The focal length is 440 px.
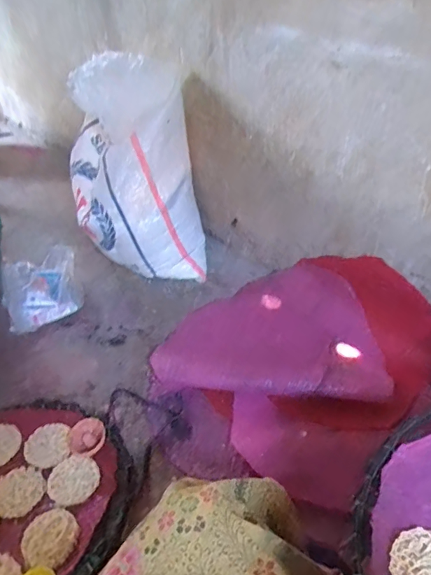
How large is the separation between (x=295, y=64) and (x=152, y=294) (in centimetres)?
55.6

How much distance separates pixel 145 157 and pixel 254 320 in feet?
1.348

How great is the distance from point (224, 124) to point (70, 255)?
474 millimetres

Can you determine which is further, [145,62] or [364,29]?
[145,62]

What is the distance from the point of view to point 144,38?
96.3 centimetres

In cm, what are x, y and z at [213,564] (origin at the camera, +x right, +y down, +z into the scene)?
(-0.2, 25.6, 40.7)

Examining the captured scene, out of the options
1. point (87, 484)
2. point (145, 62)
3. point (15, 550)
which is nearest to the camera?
point (15, 550)

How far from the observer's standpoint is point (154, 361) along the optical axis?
0.853 metres

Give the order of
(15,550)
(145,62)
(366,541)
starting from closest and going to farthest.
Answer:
(366,541)
(15,550)
(145,62)

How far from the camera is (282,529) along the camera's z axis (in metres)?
0.503

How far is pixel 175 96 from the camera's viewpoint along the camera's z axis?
3.152ft

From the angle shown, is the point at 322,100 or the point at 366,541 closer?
the point at 366,541

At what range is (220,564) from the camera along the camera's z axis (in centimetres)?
40.7

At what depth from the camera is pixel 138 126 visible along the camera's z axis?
2.931 feet

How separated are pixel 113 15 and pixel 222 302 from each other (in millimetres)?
711

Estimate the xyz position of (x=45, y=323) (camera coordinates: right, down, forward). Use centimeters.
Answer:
(-38.2, 8.1, 98.3)

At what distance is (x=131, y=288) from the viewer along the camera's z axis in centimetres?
103.9

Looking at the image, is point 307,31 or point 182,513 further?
point 307,31

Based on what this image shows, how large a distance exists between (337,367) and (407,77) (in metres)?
0.474

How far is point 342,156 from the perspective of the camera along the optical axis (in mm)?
765

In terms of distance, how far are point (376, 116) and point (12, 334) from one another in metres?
0.835

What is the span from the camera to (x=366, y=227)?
79.7 centimetres

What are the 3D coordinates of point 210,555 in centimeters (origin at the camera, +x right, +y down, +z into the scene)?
(-0.4, 25.1, 41.2)
